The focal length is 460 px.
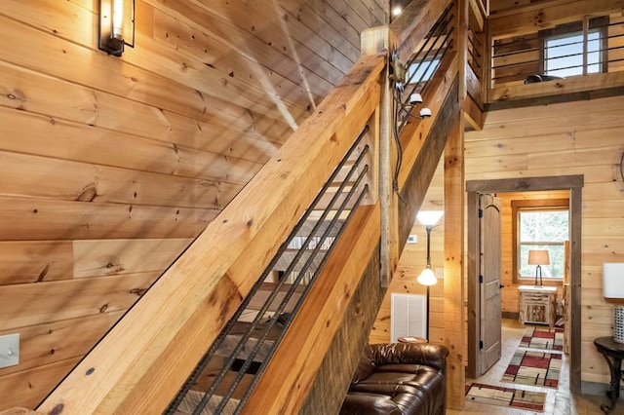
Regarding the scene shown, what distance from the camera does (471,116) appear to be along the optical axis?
4371 mm

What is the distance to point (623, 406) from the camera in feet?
13.3

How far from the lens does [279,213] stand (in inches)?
41.7

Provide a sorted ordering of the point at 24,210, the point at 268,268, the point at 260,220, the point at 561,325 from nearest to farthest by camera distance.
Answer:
1. the point at 260,220
2. the point at 268,268
3. the point at 24,210
4. the point at 561,325

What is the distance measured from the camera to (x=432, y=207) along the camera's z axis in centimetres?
504

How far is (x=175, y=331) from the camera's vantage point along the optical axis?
758 millimetres

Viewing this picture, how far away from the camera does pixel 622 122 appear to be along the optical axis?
4.32m

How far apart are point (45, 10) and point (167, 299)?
1401 millimetres

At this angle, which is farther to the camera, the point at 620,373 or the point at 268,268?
the point at 620,373

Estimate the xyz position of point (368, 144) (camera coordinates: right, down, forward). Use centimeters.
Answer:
(21, -23, 170)

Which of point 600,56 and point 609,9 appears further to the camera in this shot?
point 600,56

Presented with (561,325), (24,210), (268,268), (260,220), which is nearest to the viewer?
(260,220)

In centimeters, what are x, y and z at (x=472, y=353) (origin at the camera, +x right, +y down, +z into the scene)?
(173, 157, 498)

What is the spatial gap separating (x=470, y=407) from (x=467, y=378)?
0.95 meters

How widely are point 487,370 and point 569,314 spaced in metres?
1.24

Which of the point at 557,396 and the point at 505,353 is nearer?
the point at 557,396

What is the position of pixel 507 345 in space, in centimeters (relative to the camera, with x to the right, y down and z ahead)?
(281, 198, 664)

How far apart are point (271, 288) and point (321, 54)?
2.17m

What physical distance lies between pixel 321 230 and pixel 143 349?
173 centimetres

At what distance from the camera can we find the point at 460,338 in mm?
3805

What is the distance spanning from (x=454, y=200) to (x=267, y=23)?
206 cm

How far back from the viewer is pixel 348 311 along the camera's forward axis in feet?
5.15

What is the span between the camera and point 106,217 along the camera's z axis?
1.84m
